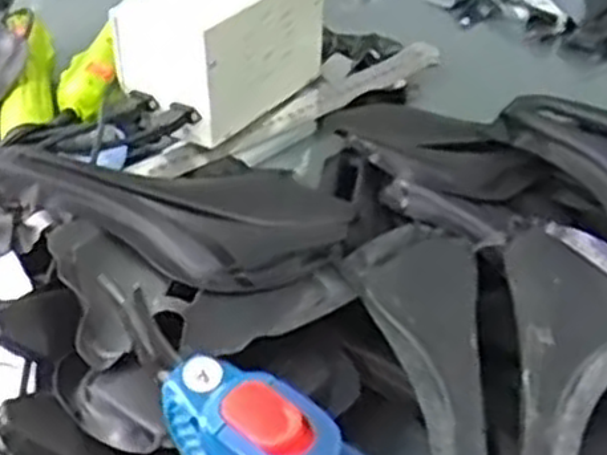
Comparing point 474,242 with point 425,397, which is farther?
point 474,242

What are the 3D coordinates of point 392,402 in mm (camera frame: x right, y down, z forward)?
(44, 89, 502)

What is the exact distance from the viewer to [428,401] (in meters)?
0.493

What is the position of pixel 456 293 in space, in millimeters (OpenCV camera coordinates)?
(83, 36, 548)

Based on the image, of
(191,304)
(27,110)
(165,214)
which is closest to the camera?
(191,304)

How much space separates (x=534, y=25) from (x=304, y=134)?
283 mm

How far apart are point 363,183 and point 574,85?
285mm

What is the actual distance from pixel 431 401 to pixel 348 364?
0.045m

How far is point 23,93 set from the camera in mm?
669

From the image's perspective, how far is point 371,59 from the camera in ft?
2.700

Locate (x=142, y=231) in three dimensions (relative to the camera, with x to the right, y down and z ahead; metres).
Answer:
(-0.094, 0.002, 0.542)

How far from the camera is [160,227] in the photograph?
543 mm

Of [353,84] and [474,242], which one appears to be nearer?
[474,242]

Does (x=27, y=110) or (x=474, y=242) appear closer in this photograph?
(x=474, y=242)

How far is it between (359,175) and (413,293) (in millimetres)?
147

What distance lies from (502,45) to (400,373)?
47.1 cm

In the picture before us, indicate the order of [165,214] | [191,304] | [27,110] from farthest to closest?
[27,110] > [165,214] > [191,304]

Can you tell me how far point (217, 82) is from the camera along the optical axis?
658 millimetres

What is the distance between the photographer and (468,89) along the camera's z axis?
87.3cm

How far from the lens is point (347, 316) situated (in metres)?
0.514

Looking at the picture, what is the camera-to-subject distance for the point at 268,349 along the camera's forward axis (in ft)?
1.629

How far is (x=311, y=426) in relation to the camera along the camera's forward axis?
23.6cm

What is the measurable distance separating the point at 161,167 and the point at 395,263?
207 mm
